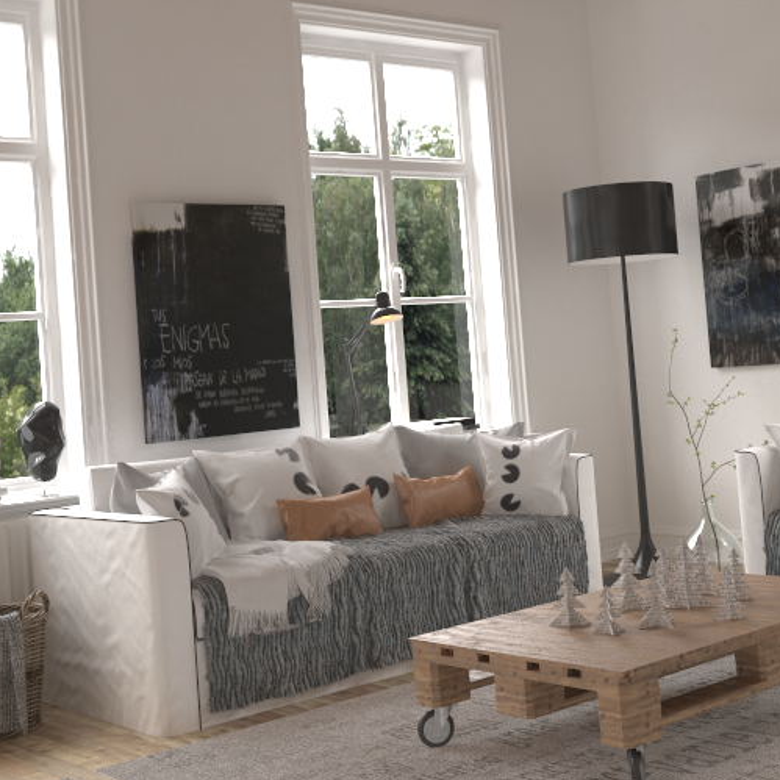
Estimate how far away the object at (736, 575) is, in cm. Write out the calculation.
Edges: (731, 549), (746, 602)
Real size ~ 15.5 cm
Size in the image = sqrt((746 - 731)**2 + (602 - 549)**2) = 55 px
Focal length ~ 1390 px
Distance = focal length * real size / size in the image = 1390 * 15.5 / 55 = 391.7 cm
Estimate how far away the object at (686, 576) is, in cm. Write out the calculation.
Edges: (683, 541), (684, 609)
Real size ~ 19.0 cm
Size in the image = sqrt((684 - 683)**2 + (609 - 541)**2) = 68 px
Distance = focal length * real size / size in the image = 1390 * 19.0 / 68 = 388.4 cm
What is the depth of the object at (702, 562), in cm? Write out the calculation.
Edges: (696, 538), (715, 596)
Real size ~ 18.1 cm
Size in the image = sqrt((715 - 696)**2 + (596 - 538)**2) = 61 px
Distance = focal length * real size / size in the image = 1390 * 18.1 / 61 = 412.4 cm
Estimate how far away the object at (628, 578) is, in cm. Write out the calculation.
Edges: (625, 543), (639, 611)
Real size ~ 19.8 cm
Size in the image = sqrt((639 - 625)**2 + (611 - 543)**2) = 69 px
Distance = focal length * real size / size in the image = 1390 * 19.8 / 69 = 398.9 cm
